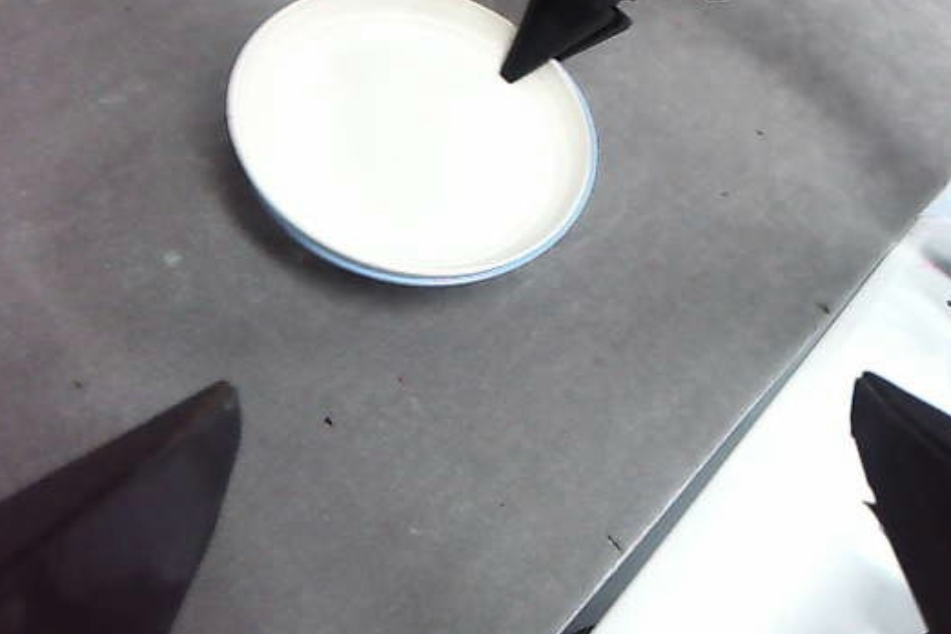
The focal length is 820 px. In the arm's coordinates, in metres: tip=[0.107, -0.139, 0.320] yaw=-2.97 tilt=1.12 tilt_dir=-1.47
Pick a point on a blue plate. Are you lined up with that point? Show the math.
Blue plate: at (430, 277)
Spot straight below the gripper: below the picture
Offset right in the picture: about -0.027 m
Offset up in the picture: about 0.215 m
Picture right, in the arm's axes = (cos(yaw), sin(yaw)) = (cos(-2.97), sin(-2.97)) = (-0.985, -0.171)
Picture up, in the arm's axes = (-sin(yaw), cos(yaw)) = (0.171, -0.985)
Move = offset right * picture right + offset up * picture up = -0.027 * (-0.985, -0.171) + 0.215 * (0.171, -0.985) = (0.063, -0.207) m
Goal = tip + move = (0.107, -0.139) + (0.063, -0.207) = (0.170, -0.346) m
Distance to move = sqrt(0.063^2 + (-0.207)^2) = 0.216 m
Lined up (within 0.02 m)? 0.216 >= 0.02, so no
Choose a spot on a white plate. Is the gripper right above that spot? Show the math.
White plate: at (409, 126)
Spot straight below the gripper: below the picture
Offset right in the picture: about -0.051 m
Offset up in the picture: about 0.326 m
Picture right, in the arm's axes = (cos(yaw), sin(yaw)) = (cos(-2.97), sin(-2.97)) = (-0.985, -0.171)
Picture up, in the arm's axes = (-sin(yaw), cos(yaw)) = (0.171, -0.985)
Move = offset right * picture right + offset up * picture up = -0.051 * (-0.985, -0.171) + 0.326 * (0.171, -0.985) = (0.106, -0.312) m
Goal = tip + move = (0.107, -0.139) + (0.106, -0.312) = (0.213, -0.451) m
Distance to move = sqrt(0.106^2 + (-0.312)^2) = 0.330 m
Lined up (within 0.02 m)? 0.330 >= 0.02, so no
